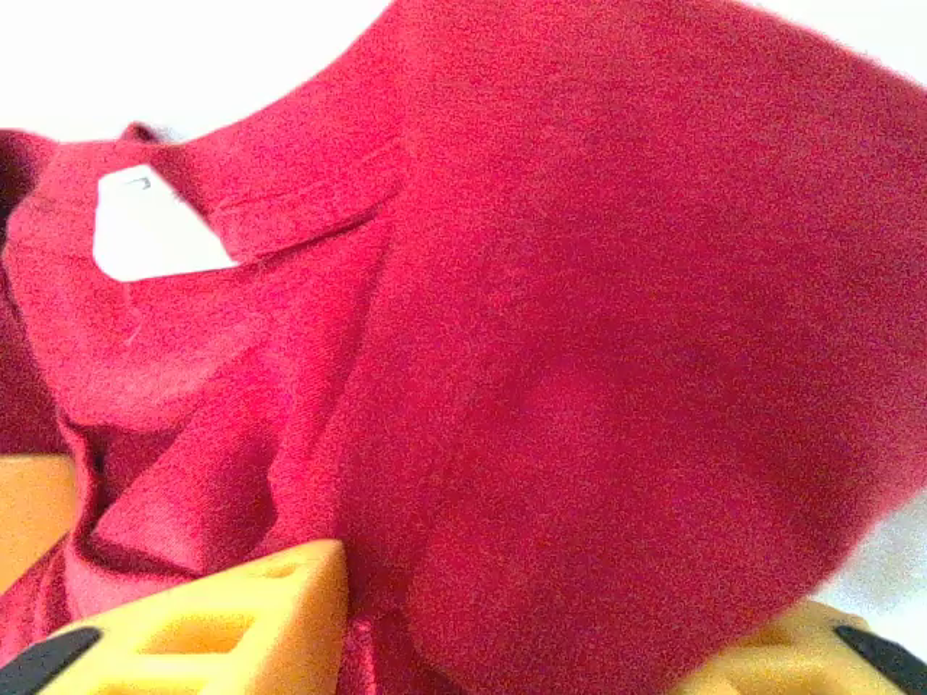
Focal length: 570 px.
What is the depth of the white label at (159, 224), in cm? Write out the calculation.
Actual span ≈ 2.2 cm
Edge pixels: (151, 168), (167, 275)
Span in the image = √((167 − 151)² + (275 − 168)²) = 108 px
Depth = focal length × actual span ÷ span in the image = 570 × 2.2 ÷ 108 = 11.6 cm
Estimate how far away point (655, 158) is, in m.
0.08
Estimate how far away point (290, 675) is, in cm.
6.2
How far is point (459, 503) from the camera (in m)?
0.08
